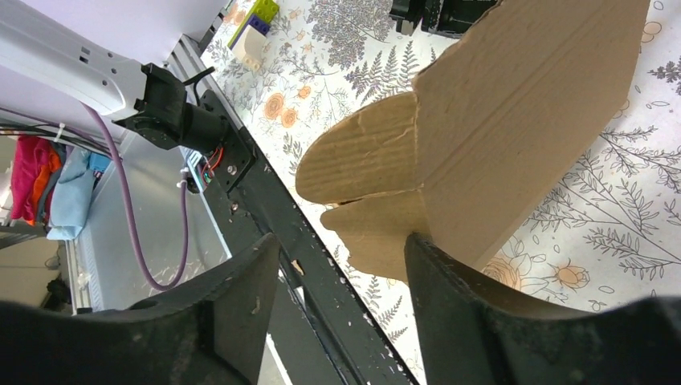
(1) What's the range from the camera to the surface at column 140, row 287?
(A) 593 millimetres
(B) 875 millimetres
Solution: A
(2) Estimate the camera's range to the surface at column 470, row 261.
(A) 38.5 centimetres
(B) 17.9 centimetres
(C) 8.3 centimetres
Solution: B
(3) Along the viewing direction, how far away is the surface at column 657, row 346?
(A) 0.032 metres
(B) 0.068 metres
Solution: A
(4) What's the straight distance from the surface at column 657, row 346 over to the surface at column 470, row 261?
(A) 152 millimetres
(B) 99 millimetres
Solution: A
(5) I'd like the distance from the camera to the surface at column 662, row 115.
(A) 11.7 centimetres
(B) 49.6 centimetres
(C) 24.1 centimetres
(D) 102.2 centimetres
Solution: C
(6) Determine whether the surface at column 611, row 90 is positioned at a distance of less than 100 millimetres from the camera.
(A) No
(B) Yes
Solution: A
